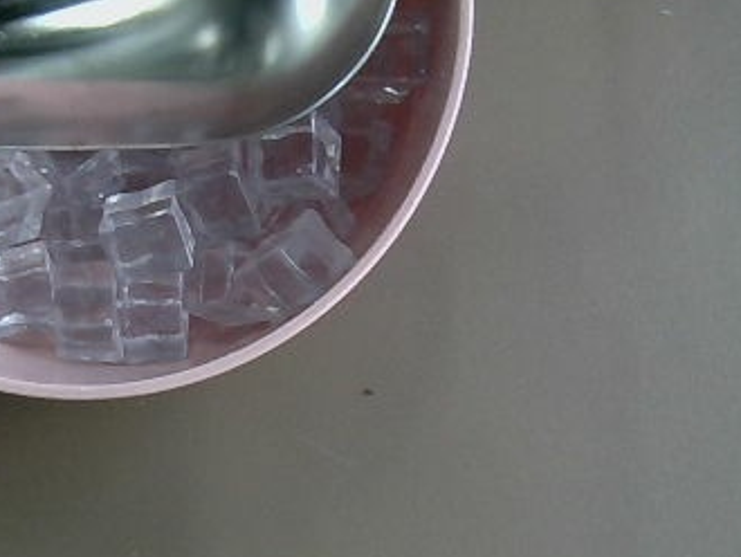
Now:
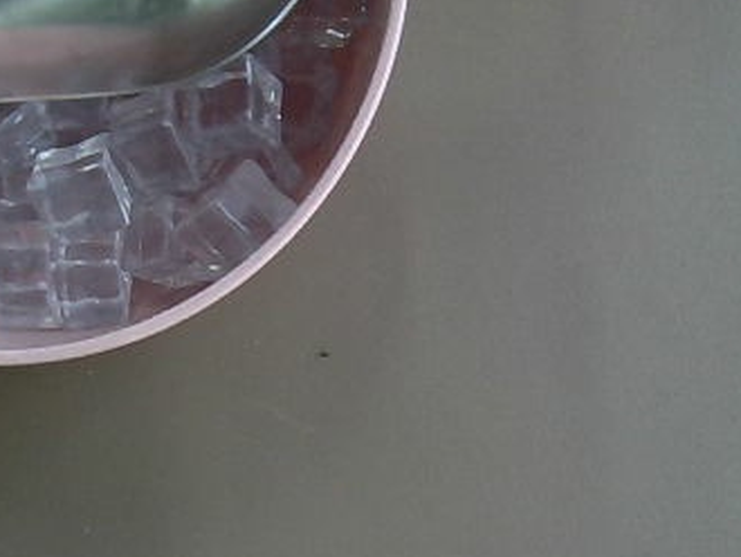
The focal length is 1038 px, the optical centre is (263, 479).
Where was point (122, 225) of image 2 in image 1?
[185, 267]
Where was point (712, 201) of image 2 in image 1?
out of view
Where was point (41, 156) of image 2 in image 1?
[109, 200]
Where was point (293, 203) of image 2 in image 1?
[349, 250]
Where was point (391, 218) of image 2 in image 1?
[437, 264]
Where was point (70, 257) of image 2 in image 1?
[134, 296]
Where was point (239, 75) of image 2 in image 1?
[302, 129]
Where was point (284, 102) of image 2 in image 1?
[342, 155]
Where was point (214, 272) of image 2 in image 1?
[271, 314]
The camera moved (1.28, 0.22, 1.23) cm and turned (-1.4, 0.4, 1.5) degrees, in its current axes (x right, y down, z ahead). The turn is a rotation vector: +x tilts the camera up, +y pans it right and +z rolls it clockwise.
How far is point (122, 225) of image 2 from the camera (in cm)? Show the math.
Match in image 1: (185, 267)
Lens distortion: small
With the camera's turn undone = (185, 267) rotated by (1.4, -0.4, -1.5) degrees = (171, 243)
Parallax in x = 171 - 122 = 49 px
Pixels from centre = 171 - 263 = -92 px
Depth = (focal length * move right - pixels from centre * move ahead) / parallax = (1038 * 1.28 - (-92) * 1.23) / 49 = (1328.64 - (-113.16)) / 49 = 1441.8 / 49 = 29.4 cm
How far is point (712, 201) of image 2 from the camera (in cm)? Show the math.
Match in image 1: out of view, so can't triangulate
Depth ≈ 33.8 cm
